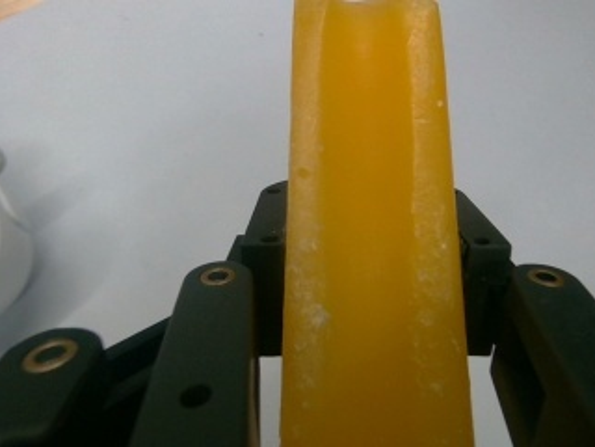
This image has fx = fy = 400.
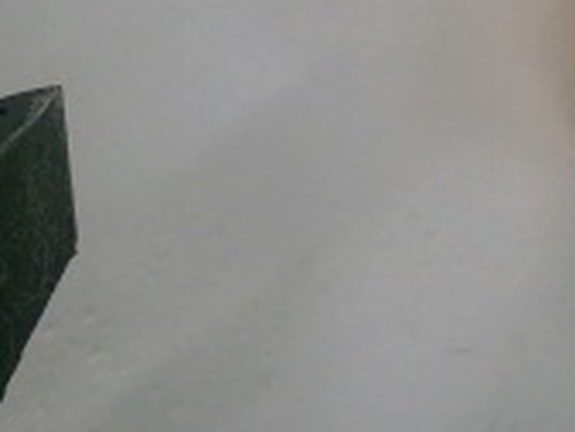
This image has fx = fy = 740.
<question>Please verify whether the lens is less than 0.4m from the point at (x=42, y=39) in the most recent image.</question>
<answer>yes</answer>
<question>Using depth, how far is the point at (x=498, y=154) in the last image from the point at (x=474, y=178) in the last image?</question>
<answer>0.012m</answer>
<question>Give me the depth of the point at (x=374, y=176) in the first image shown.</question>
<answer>0.078m</answer>
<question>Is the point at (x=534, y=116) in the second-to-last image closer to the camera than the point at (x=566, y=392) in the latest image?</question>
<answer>no</answer>
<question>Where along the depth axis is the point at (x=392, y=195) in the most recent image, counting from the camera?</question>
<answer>0.197m</answer>
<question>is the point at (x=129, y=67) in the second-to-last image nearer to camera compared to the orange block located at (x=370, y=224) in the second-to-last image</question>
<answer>no</answer>
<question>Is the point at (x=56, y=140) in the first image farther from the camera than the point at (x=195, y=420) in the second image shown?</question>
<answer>yes</answer>
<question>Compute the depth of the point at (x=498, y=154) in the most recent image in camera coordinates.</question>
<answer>0.209m</answer>
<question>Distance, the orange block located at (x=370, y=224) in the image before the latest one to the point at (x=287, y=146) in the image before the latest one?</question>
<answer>0.195m</answer>
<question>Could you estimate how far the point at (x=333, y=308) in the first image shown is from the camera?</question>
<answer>0.072m</answer>
